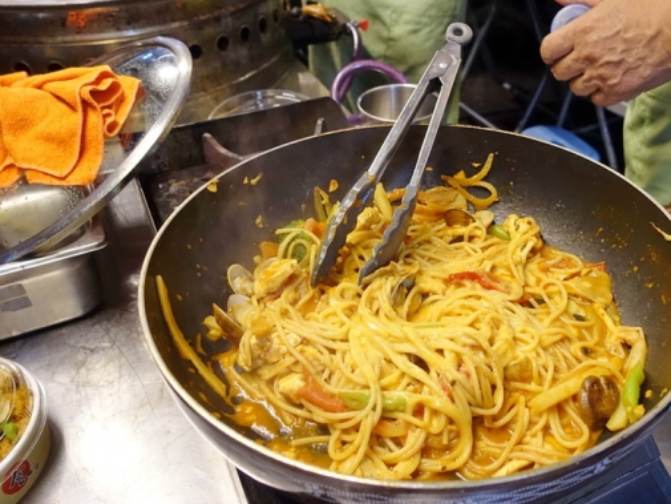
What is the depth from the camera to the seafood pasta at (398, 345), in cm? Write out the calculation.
Edges: (174, 340), (645, 340)
True size across the line of sight ≈ 32.0 cm
Size in pixels = 645 - 174 = 471 px
Focal length ≈ 750 px
Distance = focal length * true size / size in pixels = 750 * 32.0 / 471 = 51.0 cm
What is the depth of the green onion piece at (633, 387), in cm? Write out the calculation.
Edges: (638, 363), (628, 411)
True size across the line of sight ≈ 3.1 cm
Size in pixels = sqrt((638 - 628)^2 + (411 - 363)^2) = 49 px
Distance = focal length * true size / size in pixels = 750 * 3.1 / 49 = 47.4 cm
